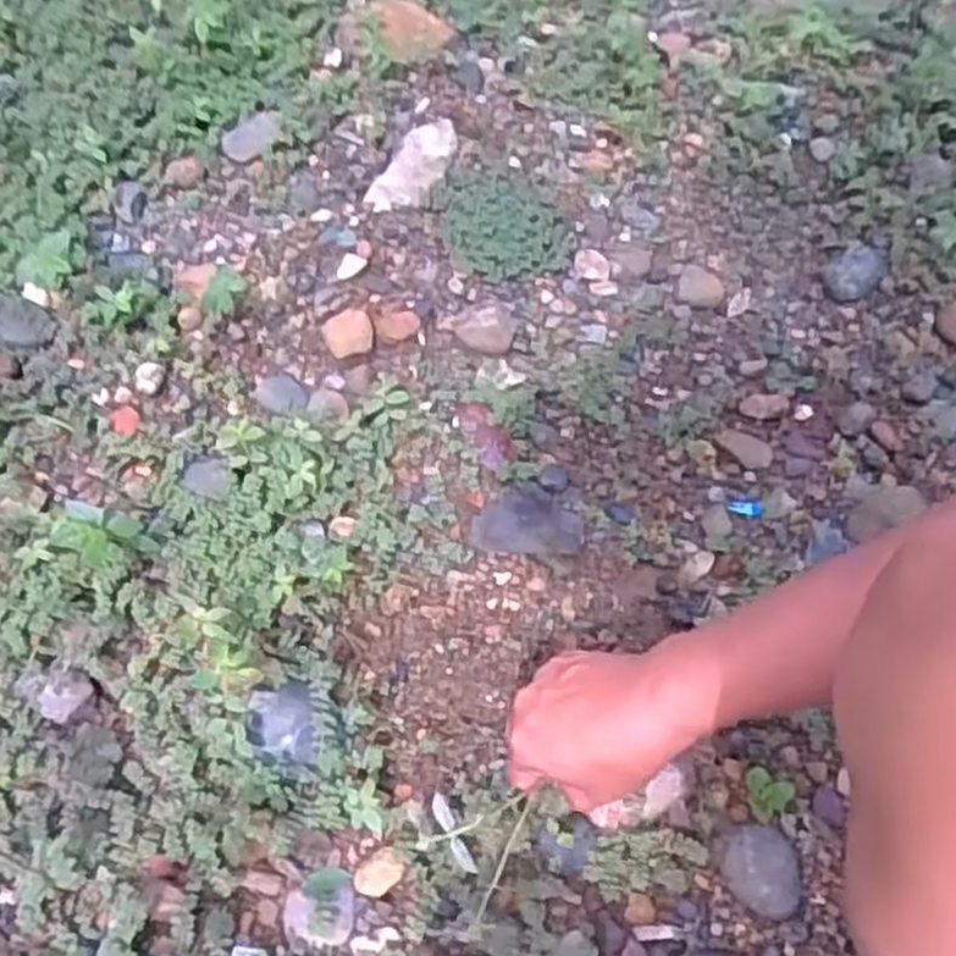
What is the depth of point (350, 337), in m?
0.74
